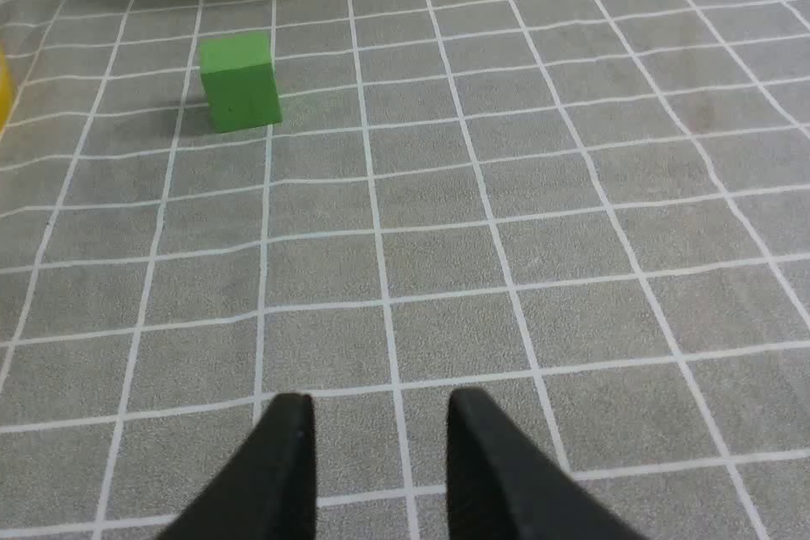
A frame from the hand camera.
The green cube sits 15 inches from the camera.
